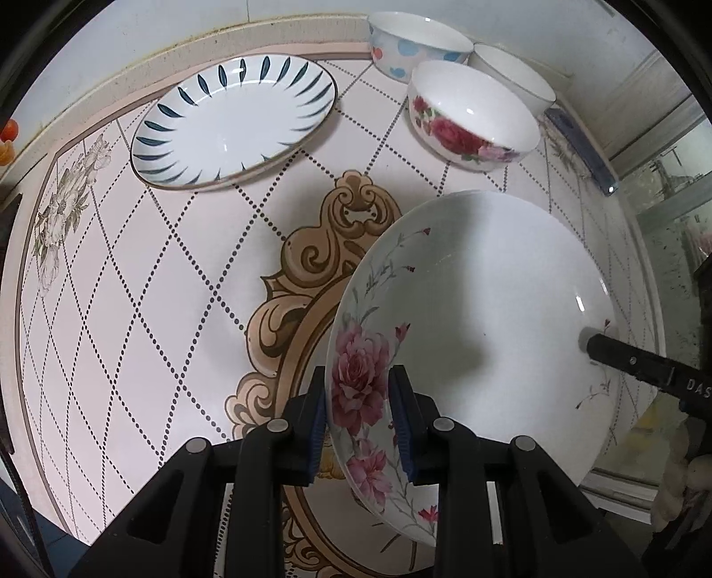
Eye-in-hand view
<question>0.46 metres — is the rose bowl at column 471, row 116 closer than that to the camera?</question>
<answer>yes</answer>
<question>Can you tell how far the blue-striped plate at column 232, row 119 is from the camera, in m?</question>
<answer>approximately 0.186 metres</answer>
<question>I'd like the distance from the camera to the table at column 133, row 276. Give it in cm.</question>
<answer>approximately 14.9 centimetres</answer>
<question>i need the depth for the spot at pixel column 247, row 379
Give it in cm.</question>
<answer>approximately 14.8 centimetres</answer>
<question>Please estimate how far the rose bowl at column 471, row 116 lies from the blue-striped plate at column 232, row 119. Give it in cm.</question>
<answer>approximately 21.8 centimetres</answer>
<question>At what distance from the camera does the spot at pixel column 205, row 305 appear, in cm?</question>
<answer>approximately 15.3 centimetres</answer>
